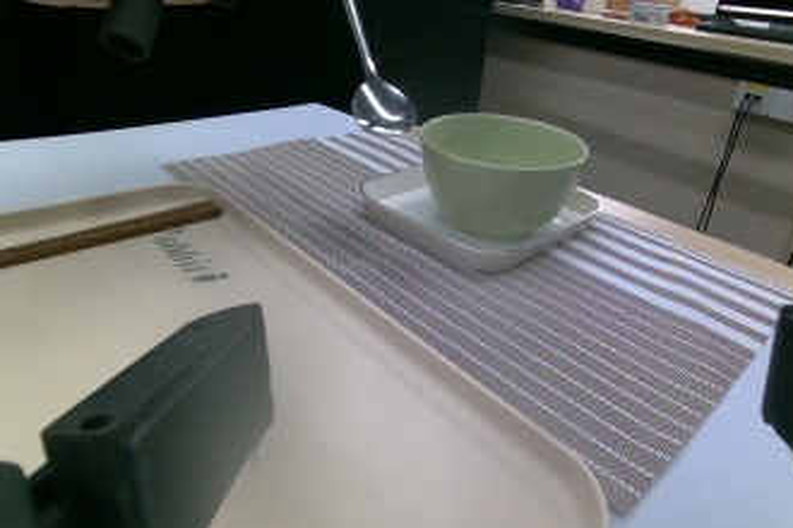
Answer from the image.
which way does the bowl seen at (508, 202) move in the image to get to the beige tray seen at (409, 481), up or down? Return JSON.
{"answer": "down"}

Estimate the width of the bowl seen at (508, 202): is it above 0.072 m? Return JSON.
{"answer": true}

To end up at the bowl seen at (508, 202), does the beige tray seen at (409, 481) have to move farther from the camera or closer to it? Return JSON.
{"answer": "farther"}

